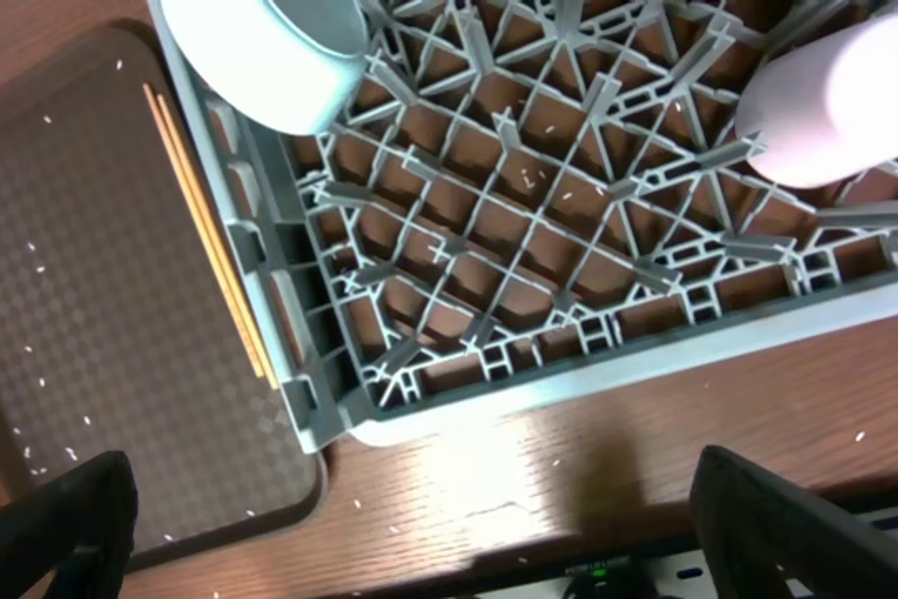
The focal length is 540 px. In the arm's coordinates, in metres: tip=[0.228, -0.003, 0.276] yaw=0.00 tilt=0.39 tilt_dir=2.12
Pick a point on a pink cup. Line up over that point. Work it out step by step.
Pink cup: at (855, 103)
Where the gripper would land: (506, 309)
Error right in the image ≈ 0.150 m
Error up in the image ≈ 0.104 m
Image right, in the arm's axes = (cos(yaw), sin(yaw)) = (cos(0.00), sin(0.00)) = (1.000, 0.000)
Image up, in the arm's axes = (-sin(yaw), cos(yaw)) = (0.000, 1.000)
Move = error right × image right + error up × image up = 0.150 × (1.000, 0.000) + 0.104 × (0.000, 1.000) = (0.150, 0.104) m
New position = tip + move = (0.228, -0.003) + (0.150, 0.104) = (0.378, 0.101) m
Length of the move = √(0.150² + 0.104²) = 0.183 m
Lined up before the move (within 0.02 m)? 0.183 ≥ 0.02, so no
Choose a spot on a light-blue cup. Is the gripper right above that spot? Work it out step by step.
Light-blue cup: at (270, 59)
Where the gripper would land: (506, 309)
Error right in the image ≈ -0.114 m
Error up in the image ≈ 0.136 m
Image right, in the arm's axes = (cos(yaw), sin(yaw)) = (cos(0.00), sin(0.00)) = (1.000, 0.000)
Image up, in the arm's axes = (-sin(yaw), cos(yaw)) = (0.000, 1.000)
Move = error right × image right + error up × image up = -0.114 × (1.000, 0.000) + 0.136 × (0.000, 1.000) = (-0.114, 0.136) m
New position = tip + move = (0.228, -0.003) + (-0.114, 0.136) = (0.114, 0.133) m
Length of the move = √((-0.114)² + 0.136²) = 0.177 m
Lined up (within 0.02 m)? 0.177 ≥ 0.02, so no
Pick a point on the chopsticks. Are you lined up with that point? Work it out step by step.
Chopsticks: at (208, 235)
Where the gripper would land: (506, 309)
Error right in the image ≈ -0.225 m
Error up in the image ≈ 0.049 m
Image right, in the arm's axes = (cos(yaw), sin(yaw)) = (cos(0.00), sin(0.00)) = (1.000, 0.000)
Image up, in the arm's axes = (-sin(yaw), cos(yaw)) = (0.000, 1.000)
Move = error right × image right + error up × image up = -0.225 × (1.000, 0.000) + 0.049 × (0.000, 1.000) = (-0.225, 0.049) m
New position = tip + move = (0.228, -0.003) + (-0.225, 0.049) = (0.003, 0.046) m
Length of the move = √((-0.225)² + 0.049²) = 0.230 m
Lined up (within 0.02 m)? 0.230 ≥ 0.02, so no
